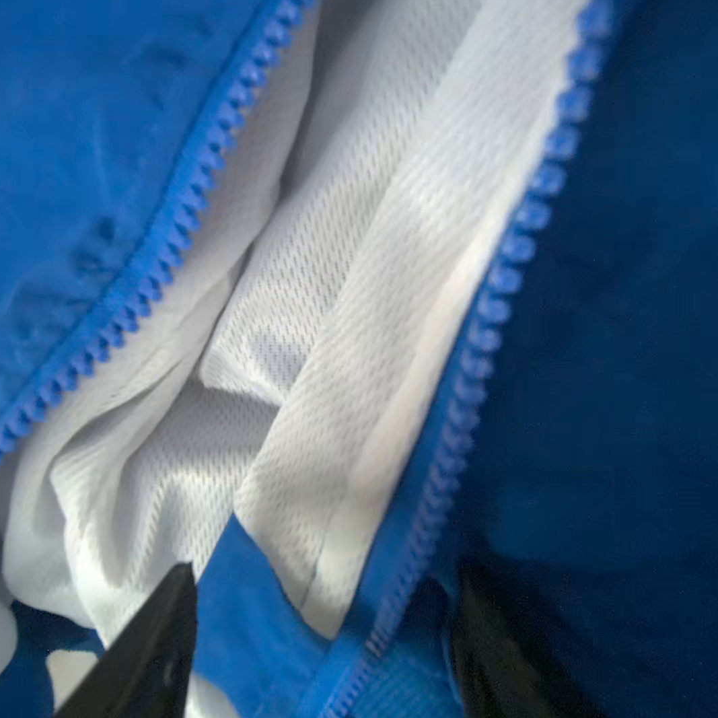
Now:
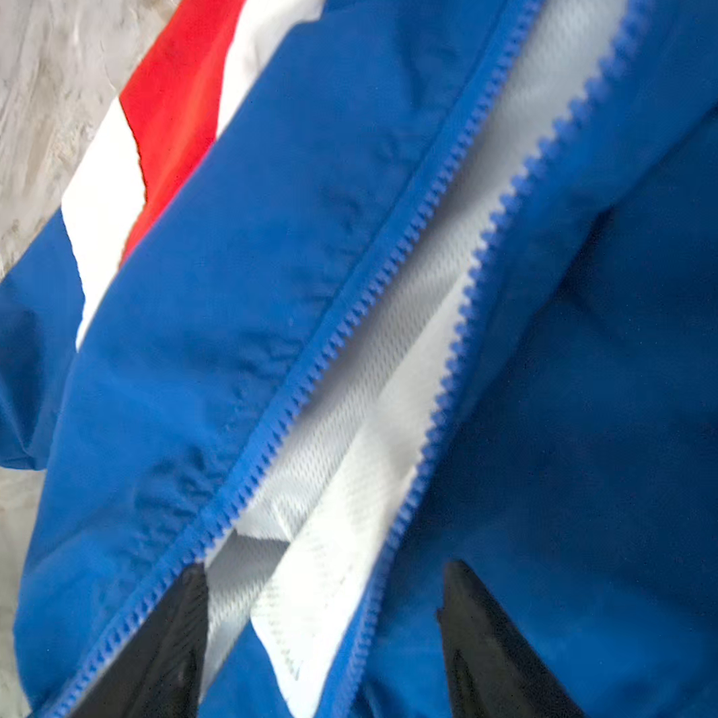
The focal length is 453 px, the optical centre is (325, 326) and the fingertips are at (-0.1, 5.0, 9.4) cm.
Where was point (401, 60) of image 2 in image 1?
out of view
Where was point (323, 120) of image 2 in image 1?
out of view
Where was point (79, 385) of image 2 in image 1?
out of view
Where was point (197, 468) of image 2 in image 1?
[100, 239]
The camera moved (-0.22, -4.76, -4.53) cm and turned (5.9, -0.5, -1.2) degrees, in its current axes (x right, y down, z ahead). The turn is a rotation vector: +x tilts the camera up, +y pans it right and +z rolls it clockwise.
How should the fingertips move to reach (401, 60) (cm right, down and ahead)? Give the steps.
Match in image 1: out of view, so can't triangulate
Depth by eye ≈ 12.0 cm
Right of the camera ≈ 2.0 cm
Down from the camera ≈ -6.6 cm
Offset = (right, down, depth) - fingertips = (2.0, -6.6, 12.0) - (-0.1, 5.0, 9.4) = (2.1, -11.6, 2.6) cm
Between the fingers? no
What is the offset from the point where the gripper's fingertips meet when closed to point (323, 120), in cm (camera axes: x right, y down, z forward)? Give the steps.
Match in image 1: out of view, so can't triangulate
Depth by eye ≈ 12.8 cm
Right of the camera ≈ -0.1 cm
Down from the camera ≈ -5.5 cm
Offset = (right, down, depth) - fingertips = (-0.1, -5.5, 12.8) - (-0.1, 5.0, 9.4) = (0.0, -10.5, 3.4) cm
Between the fingers? no
